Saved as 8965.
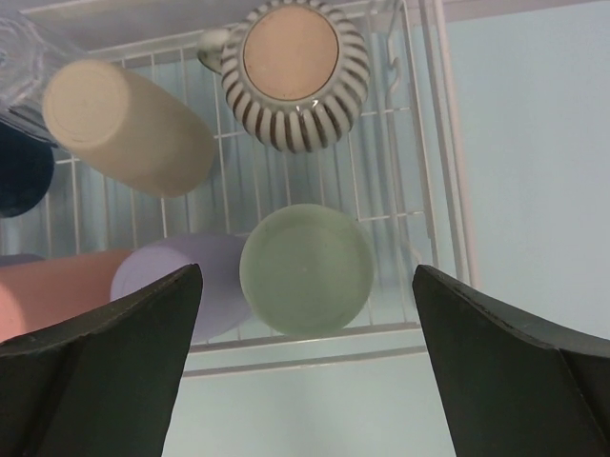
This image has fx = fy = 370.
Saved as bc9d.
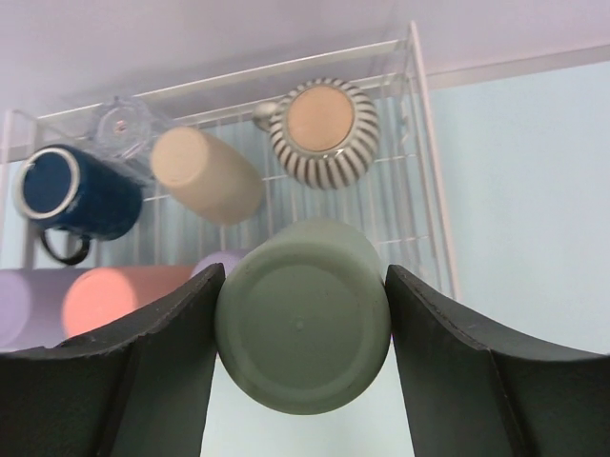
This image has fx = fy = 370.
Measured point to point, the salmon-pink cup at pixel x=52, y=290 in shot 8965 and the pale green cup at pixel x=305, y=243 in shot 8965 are 14.2 cm apart.
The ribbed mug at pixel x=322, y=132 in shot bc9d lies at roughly 31.0 cm from the camera.
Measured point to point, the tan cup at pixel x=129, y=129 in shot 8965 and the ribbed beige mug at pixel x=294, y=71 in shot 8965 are 10.1 cm apart.
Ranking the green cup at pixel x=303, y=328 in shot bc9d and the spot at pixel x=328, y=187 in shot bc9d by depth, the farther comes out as the spot at pixel x=328, y=187 in shot bc9d.
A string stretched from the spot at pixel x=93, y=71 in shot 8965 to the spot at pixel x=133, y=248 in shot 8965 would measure 18.3 cm.
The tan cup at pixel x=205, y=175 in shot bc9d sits 30.0 cm from the camera.
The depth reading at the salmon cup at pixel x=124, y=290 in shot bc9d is 26.3 cm.
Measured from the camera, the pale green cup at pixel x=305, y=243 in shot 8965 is 16.7 cm away.
